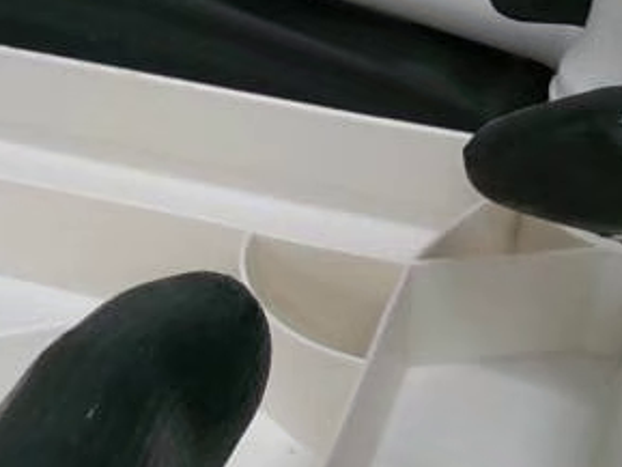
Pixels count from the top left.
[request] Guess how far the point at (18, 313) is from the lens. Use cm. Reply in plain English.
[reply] From where the picture was taken, the point at (18, 313) is about 25.6cm away.
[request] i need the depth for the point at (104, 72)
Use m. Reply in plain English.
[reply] From the lens, the point at (104, 72) is about 0.254m away.
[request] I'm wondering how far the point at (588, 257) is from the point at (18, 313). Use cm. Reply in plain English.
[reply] Between the point at (18, 313) and the point at (588, 257), the distance is 15.8cm.
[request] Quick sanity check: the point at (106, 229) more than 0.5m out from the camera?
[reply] Nope.
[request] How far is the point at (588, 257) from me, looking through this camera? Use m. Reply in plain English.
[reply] Along the camera's viewing axis, the point at (588, 257) is 0.201m out.
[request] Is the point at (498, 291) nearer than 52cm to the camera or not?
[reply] Yep.
